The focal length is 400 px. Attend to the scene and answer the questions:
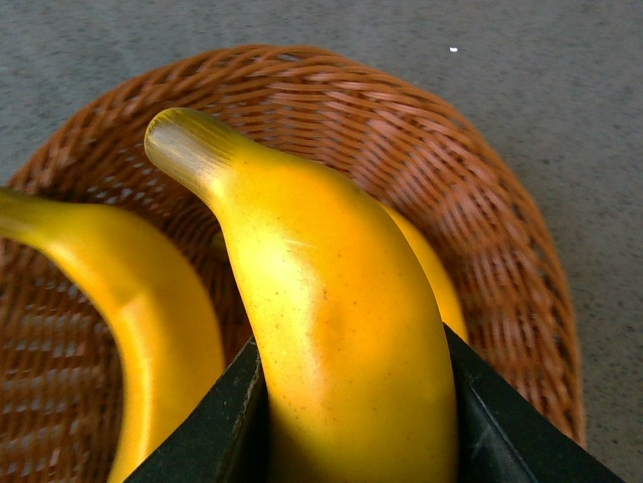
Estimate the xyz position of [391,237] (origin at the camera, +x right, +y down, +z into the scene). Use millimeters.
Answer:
(14, -2, 79)

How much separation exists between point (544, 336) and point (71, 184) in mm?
204

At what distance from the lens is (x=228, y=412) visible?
6.7 centimetres

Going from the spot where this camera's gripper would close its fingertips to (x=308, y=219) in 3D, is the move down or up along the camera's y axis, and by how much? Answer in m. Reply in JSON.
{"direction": "up", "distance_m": 0.027}

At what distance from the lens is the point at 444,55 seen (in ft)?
0.866

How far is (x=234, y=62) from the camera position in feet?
0.563

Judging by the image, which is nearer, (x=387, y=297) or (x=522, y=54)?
(x=387, y=297)

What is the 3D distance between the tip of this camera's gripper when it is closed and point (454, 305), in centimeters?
9.0

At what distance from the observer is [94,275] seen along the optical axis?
0.140 meters

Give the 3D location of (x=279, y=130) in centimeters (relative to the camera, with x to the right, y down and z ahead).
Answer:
(-2.1, -5.8, 19.9)

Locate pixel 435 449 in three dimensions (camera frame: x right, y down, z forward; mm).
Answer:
(20, 36, 70)

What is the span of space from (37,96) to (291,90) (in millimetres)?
162

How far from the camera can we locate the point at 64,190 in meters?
0.163

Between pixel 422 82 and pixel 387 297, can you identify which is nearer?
pixel 387 297

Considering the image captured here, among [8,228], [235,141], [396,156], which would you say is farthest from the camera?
[396,156]

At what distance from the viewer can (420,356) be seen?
0.072 meters

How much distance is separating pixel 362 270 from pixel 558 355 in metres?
0.128

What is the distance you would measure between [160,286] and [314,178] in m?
0.093

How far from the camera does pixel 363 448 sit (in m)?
0.067

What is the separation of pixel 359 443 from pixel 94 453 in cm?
16.7

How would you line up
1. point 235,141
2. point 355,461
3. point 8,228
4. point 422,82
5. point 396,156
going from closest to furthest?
1. point 355,461
2. point 235,141
3. point 8,228
4. point 396,156
5. point 422,82

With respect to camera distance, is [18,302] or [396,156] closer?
[18,302]

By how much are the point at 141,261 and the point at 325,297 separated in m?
0.100

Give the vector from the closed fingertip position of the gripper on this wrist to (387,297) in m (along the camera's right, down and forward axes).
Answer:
(0.004, -0.013, -0.028)

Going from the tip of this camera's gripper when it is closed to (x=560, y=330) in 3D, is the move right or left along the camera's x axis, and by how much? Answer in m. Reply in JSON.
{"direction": "right", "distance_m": 0.088}

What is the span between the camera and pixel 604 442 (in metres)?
0.212

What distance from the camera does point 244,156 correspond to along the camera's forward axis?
8.7 cm
